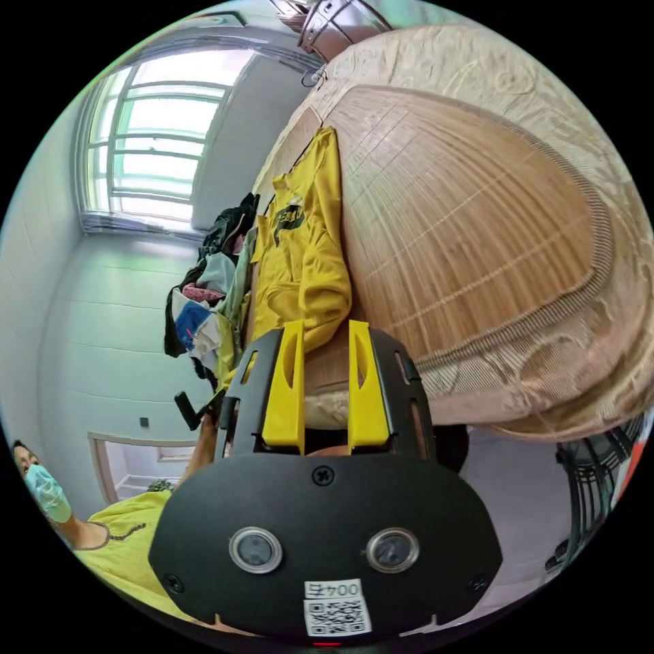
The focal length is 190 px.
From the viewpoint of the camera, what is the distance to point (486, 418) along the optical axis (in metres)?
0.136

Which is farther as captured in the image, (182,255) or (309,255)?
(182,255)

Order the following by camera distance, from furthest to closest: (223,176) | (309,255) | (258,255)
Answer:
(223,176), (258,255), (309,255)

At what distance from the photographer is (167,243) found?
2395mm

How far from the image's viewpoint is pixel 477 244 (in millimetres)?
135

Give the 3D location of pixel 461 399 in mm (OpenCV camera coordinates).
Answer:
(125, 63, 147)

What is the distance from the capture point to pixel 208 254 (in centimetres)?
108.2

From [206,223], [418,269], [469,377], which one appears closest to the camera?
[469,377]

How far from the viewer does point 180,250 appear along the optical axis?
2.551m

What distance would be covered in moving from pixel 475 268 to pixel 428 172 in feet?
0.491

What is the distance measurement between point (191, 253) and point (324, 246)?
3.581 meters

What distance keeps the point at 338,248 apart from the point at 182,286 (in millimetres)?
1263

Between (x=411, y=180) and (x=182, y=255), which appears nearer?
(x=411, y=180)

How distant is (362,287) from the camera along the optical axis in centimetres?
26.3

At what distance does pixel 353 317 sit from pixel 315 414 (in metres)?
0.196

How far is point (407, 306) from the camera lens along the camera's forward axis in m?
0.199

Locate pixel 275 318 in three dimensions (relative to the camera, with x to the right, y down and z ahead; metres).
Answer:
(-0.147, -0.037, 0.520)

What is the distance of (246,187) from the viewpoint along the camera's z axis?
6.757 ft

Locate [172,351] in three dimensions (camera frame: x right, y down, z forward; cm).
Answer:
(-116.6, 14.4, 114.2)

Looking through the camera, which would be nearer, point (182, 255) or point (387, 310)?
point (387, 310)

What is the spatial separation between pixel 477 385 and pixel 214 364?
1.385m

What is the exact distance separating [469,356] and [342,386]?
0.180 m

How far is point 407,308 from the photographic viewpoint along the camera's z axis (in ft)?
0.654
